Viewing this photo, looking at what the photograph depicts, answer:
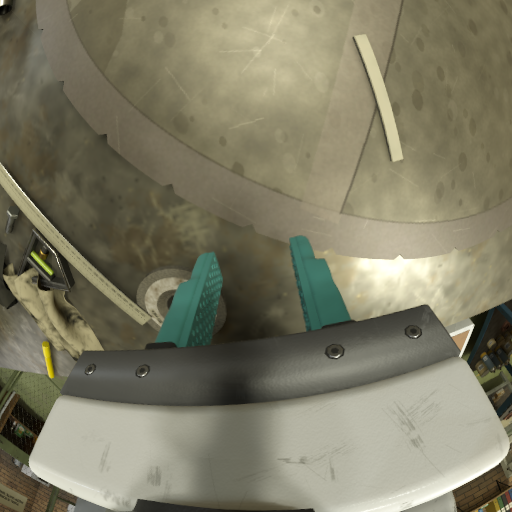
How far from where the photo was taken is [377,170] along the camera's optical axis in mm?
222

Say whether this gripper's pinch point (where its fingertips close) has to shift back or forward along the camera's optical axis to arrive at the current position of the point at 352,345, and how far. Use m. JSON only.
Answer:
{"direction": "back", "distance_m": 0.096}

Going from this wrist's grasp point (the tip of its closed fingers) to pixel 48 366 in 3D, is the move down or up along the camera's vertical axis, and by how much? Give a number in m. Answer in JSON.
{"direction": "down", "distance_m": 0.229}

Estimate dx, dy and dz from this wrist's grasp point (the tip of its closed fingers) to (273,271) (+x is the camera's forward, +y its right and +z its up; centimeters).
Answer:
(13.4, 2.0, -1.5)

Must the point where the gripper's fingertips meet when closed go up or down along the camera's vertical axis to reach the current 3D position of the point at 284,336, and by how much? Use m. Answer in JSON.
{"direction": "down", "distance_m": 0.019}

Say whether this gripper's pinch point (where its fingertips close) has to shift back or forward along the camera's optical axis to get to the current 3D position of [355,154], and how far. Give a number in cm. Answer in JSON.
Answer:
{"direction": "forward", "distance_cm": 6.3}

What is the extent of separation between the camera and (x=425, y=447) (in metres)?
0.030

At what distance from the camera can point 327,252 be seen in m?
0.276

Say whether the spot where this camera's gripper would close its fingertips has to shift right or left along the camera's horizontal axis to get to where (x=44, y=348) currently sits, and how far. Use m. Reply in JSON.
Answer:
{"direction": "left", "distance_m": 0.399}

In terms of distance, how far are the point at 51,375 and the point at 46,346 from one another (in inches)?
4.66

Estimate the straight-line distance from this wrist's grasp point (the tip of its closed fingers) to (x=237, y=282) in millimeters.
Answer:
146

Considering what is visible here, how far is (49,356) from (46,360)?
0.065ft

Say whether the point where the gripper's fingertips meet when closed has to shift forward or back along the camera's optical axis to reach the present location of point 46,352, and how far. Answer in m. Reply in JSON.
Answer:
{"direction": "forward", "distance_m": 0.209}

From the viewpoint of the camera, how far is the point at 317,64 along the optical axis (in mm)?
178

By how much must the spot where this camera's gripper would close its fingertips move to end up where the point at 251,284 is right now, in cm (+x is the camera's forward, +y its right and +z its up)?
(14.3, -0.4, -3.1)

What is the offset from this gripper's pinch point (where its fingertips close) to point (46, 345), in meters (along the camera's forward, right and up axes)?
(0.206, -0.396, -0.168)

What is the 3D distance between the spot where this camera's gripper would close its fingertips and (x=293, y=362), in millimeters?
99

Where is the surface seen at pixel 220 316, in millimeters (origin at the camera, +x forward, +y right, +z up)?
(308, -43, -74)

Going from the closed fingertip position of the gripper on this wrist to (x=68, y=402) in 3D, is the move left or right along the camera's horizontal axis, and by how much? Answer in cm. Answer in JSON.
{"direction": "left", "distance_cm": 5.2}
